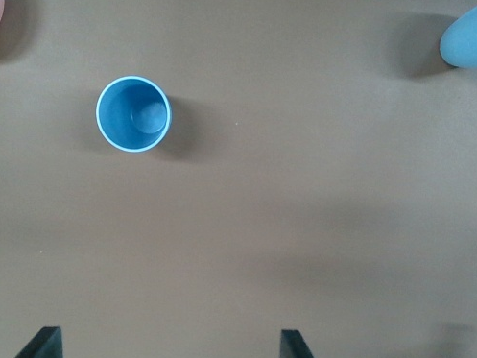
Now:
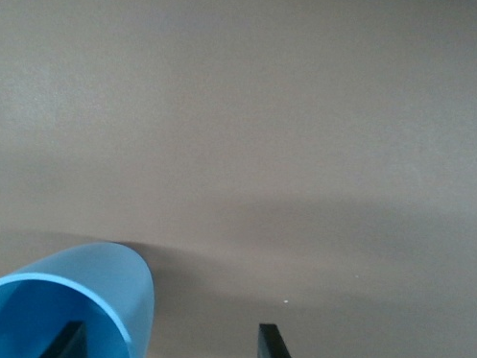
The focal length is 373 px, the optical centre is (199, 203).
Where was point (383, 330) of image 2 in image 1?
[286, 137]
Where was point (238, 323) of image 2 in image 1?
[212, 136]
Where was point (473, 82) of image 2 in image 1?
[326, 5]
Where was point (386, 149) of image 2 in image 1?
[284, 41]
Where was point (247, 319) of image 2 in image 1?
[217, 133]
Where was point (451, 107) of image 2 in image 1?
[315, 18]
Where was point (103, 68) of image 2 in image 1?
[141, 2]
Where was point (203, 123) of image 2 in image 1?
[193, 30]
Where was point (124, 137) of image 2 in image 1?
[153, 38]
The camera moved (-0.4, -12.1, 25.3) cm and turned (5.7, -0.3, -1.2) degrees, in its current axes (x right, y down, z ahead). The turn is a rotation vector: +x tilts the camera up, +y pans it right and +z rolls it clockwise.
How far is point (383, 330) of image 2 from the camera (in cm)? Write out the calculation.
Match in image 1: (286, 137)
Lens distortion: small
With the camera's turn undone = (286, 137) rotated by (-5.7, 0.3, 1.2) degrees = (288, 176)
Disparity in y = 176 - 330 = -154 px
Pixels from centre = 176 - 203 = -27 px
Depth = (focal length * move down - pixels from centre * move ahead) / disparity = (373 * (-12.1) - (-27) * 25.3) / (-154) = (-4513.3 - (-683.1)) / (-154) = -3830.2 / (-154) = 24.9 cm
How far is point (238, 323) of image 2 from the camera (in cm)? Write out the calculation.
Match in image 1: (212, 136)
Lens distortion: small
With the camera's turn undone = (212, 136) rotated by (-5.7, 0.3, 1.2) degrees = (215, 174)
Disparity in y = 174 - 323 = -149 px
Pixels from centre = 174 - 203 = -29 px
Depth = (focal length * move down - pixels from centre * move ahead) / disparity = (373 * (-12.1) - (-29) * 25.3) / (-149) = (-4513.3 - (-733.7)) / (-149) = -3779.6 / (-149) = 25.4 cm
